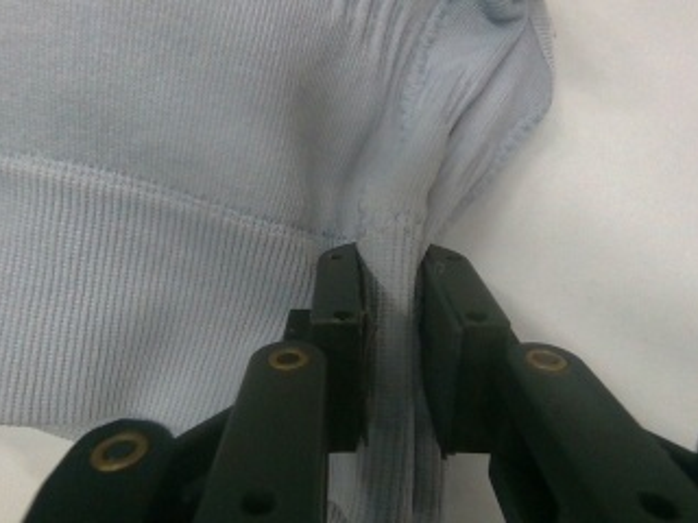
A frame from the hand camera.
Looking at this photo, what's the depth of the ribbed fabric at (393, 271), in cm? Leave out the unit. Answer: 9.3
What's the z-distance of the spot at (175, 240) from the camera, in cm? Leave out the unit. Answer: 10.0
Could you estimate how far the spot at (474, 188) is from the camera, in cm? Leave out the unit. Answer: 11.9
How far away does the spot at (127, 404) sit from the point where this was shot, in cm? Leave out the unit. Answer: 10.0
